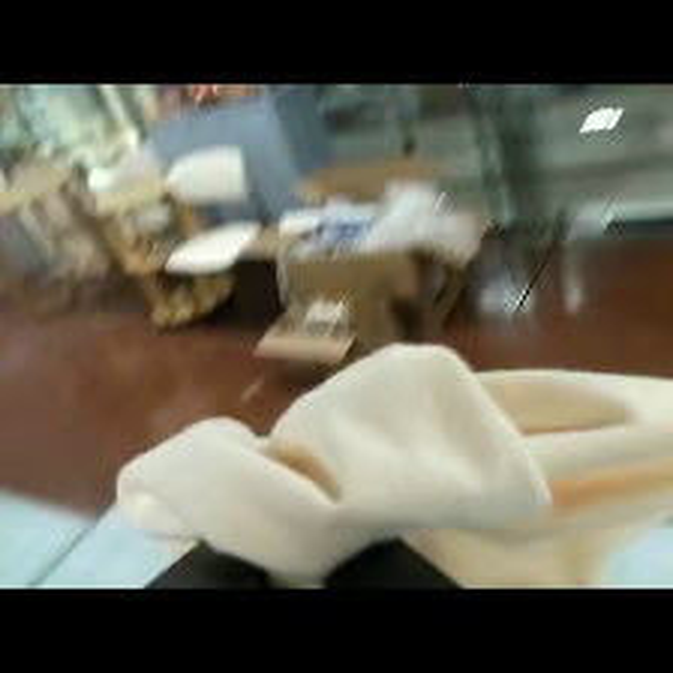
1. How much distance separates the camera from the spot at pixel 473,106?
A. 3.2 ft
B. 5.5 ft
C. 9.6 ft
B
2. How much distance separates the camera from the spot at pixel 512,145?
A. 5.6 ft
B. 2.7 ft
A
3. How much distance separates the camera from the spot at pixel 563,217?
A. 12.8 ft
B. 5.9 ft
B
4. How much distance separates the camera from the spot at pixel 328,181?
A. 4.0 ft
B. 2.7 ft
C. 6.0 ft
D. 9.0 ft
C
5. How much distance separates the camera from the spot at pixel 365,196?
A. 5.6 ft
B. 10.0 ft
A
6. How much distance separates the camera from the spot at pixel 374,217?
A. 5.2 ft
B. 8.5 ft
A
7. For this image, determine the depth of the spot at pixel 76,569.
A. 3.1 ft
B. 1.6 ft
A
